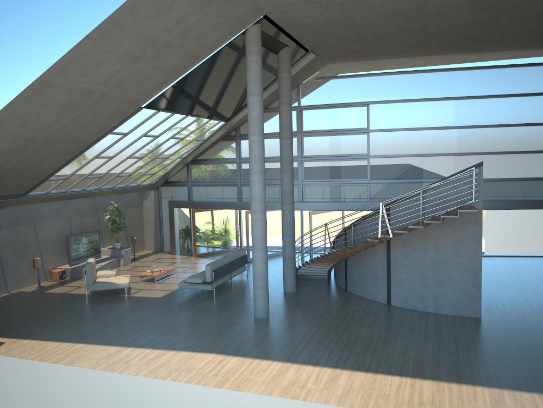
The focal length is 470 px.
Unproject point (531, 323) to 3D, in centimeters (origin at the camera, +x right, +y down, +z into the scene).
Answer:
(583, 267, 1055)

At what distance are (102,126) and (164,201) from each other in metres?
8.56

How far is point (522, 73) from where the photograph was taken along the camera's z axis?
50.5 feet

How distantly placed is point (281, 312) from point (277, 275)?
381 centimetres

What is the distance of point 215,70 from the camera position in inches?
476

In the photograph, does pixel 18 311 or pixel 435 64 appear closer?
pixel 18 311

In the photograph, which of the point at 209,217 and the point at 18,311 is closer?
the point at 18,311

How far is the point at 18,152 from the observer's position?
1095cm

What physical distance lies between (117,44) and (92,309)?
705 cm

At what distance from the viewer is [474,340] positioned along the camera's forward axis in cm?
962

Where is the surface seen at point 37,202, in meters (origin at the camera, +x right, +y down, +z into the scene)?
(-7.12, -0.06, 14.30)

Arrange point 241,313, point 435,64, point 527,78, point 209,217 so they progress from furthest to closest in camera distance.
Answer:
point 209,217, point 435,64, point 527,78, point 241,313

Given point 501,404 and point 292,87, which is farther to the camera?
point 292,87

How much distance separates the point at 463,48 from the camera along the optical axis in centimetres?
1461

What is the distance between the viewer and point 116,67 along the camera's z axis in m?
9.62

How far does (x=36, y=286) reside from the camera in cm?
1518

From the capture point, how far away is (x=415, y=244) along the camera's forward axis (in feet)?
37.8

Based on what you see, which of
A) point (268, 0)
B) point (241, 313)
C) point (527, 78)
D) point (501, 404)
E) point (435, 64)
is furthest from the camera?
point (435, 64)

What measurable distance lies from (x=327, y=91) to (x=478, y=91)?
4998 mm

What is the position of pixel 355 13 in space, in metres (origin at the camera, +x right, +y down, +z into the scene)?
(1.93, -4.40, 10.88)

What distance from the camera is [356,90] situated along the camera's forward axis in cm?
1646

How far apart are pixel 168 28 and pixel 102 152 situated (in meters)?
5.36

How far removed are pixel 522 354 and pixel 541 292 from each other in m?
4.83
